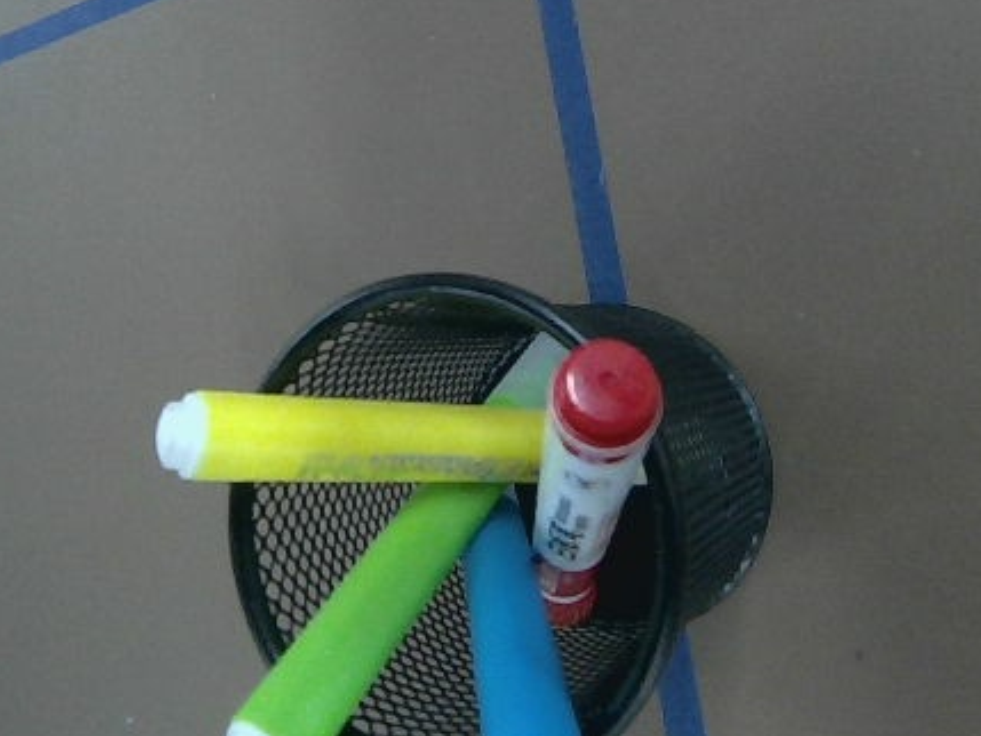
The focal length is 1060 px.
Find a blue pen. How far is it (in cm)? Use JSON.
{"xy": [531, 732], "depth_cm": 14.4}
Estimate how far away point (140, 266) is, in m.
0.347
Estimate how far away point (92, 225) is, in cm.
35.7
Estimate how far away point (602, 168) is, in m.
0.279
